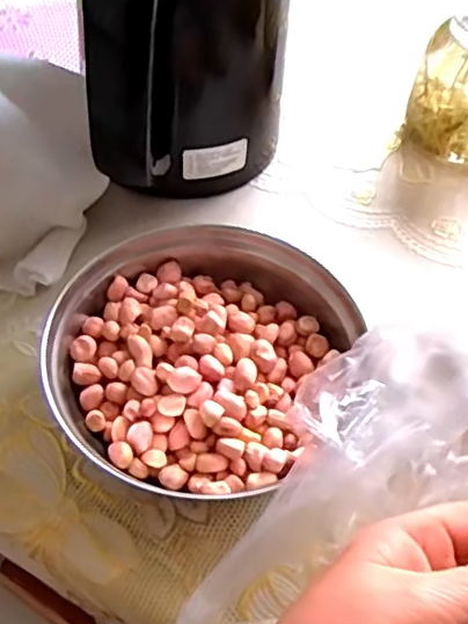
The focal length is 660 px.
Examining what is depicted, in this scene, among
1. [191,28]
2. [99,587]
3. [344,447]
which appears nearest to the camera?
[344,447]

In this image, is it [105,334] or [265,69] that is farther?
[265,69]

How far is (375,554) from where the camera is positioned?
0.23 m

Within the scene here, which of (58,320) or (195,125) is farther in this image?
(195,125)

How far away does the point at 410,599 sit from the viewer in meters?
0.21

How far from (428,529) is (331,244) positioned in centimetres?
19.2

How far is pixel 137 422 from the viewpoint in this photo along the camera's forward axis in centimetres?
29.5

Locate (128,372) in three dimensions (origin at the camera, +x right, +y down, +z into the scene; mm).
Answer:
(-50, 29, 307)

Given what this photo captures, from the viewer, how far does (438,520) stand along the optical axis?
25.1 cm

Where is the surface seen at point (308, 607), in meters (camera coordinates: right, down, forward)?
(0.025, 0.099, 0.218)

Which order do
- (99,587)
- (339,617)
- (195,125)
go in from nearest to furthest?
(339,617) < (99,587) < (195,125)

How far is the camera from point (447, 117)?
0.43m

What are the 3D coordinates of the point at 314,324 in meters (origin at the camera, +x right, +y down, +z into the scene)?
(0.039, 0.007, 0.331)

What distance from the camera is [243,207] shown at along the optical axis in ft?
1.36

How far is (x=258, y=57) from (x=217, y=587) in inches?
11.27

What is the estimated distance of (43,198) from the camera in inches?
13.72

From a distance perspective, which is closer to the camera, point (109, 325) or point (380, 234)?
point (109, 325)

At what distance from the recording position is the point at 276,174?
436 mm

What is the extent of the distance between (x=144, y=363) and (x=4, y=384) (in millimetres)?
77

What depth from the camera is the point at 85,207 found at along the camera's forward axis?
0.38 m

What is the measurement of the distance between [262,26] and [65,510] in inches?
10.83

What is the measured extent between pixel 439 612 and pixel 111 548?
13.8 centimetres

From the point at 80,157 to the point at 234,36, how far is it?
106 millimetres
